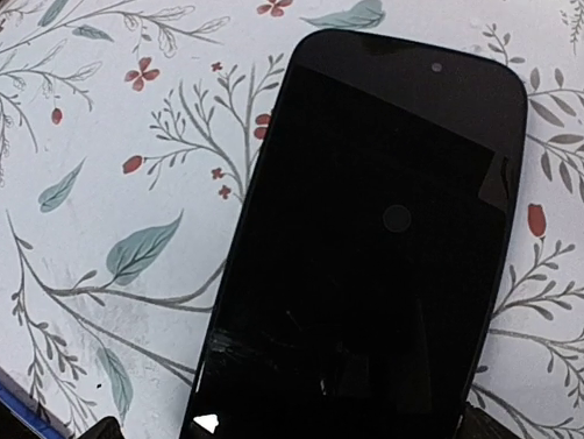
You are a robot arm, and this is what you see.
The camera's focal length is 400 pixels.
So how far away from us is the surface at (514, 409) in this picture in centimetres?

9.1cm.

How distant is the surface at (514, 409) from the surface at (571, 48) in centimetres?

12.0cm.

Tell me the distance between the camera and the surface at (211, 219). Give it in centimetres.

11.7cm.

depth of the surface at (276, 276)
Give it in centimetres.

10.5cm.

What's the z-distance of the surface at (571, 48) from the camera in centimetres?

10.6cm.

